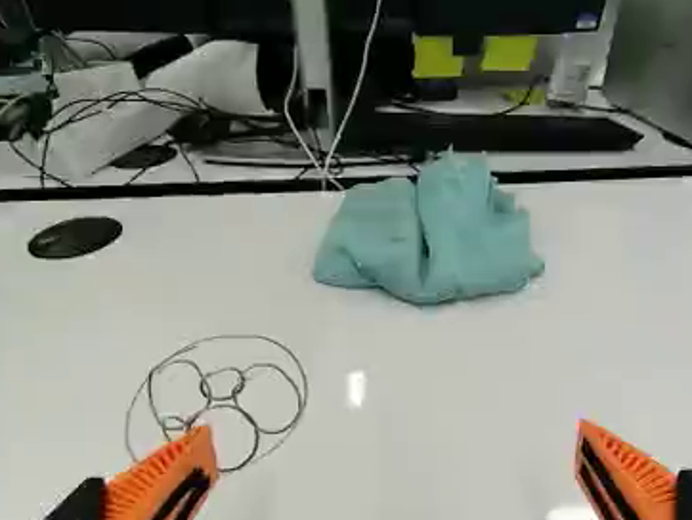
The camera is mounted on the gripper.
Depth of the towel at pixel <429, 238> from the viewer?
Roughly 43.0 cm from the viewpoint.
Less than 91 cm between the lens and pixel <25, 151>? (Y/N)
Y
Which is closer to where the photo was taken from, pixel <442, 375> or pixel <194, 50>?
Pixel <442, 375>, I think.
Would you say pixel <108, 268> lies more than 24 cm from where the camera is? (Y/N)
Y
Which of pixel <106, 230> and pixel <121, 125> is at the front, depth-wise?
That's pixel <106, 230>.
